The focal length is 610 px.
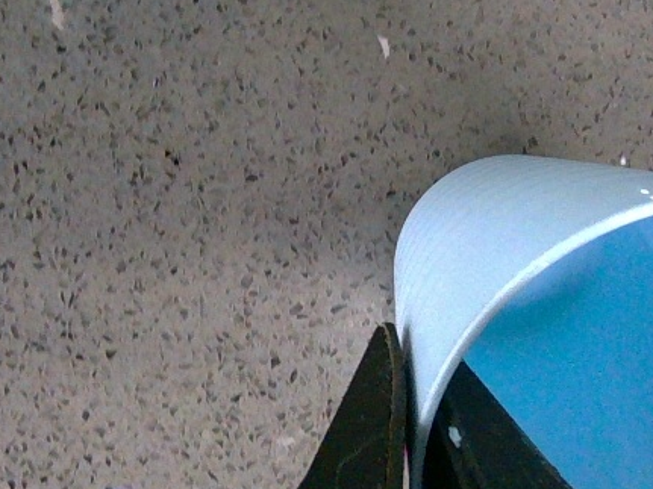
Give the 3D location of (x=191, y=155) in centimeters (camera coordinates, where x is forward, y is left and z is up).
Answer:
(15.7, 3.5, 2.3)

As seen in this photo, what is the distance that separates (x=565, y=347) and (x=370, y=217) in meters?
0.06

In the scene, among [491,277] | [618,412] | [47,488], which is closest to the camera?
[491,277]

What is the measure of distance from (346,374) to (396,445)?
0.09 m

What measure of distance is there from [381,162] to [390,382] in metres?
0.09

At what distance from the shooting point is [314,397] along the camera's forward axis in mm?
160

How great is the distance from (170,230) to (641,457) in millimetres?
118

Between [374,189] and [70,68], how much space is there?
0.08 m

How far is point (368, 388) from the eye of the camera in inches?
3.22

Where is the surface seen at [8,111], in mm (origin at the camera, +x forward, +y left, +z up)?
(151, 79, 33)

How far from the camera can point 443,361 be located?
0.07 m

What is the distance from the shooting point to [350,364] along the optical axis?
0.16 metres

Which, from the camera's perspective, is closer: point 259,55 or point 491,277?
point 491,277

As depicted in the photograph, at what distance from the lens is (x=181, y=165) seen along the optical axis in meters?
0.16

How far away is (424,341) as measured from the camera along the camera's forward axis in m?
0.08

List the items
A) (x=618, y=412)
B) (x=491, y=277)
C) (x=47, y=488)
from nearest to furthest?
(x=491, y=277) → (x=618, y=412) → (x=47, y=488)

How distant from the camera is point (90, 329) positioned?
0.15 metres

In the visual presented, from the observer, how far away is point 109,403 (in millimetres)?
153

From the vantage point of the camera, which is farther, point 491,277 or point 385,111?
point 385,111

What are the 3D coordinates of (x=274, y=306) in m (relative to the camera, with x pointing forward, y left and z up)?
(0.159, 0.013, -0.016)

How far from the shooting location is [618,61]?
175 mm

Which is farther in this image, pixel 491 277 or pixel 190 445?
pixel 190 445

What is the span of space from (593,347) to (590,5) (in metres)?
0.10
